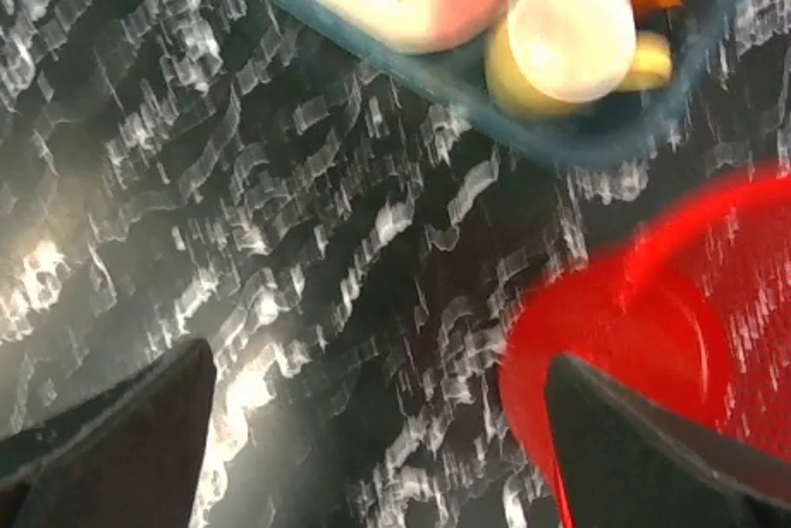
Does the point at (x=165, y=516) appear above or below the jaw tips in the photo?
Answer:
Below
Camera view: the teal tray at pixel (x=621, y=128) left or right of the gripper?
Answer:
Right!
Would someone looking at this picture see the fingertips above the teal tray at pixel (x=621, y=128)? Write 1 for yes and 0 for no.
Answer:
0
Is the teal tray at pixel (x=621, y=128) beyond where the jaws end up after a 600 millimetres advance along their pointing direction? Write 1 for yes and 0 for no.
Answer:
0
